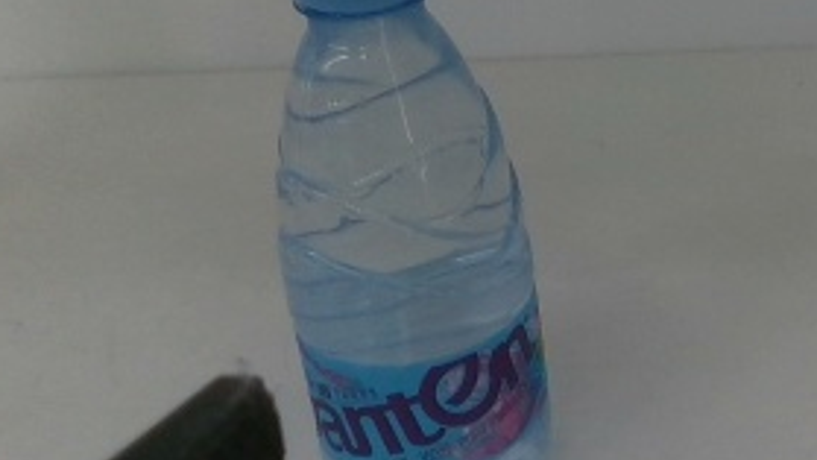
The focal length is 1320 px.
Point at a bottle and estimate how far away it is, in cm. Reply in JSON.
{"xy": [405, 256], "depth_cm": 32.6}
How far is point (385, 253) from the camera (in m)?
0.325
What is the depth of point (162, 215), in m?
0.539
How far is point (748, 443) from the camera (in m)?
0.391
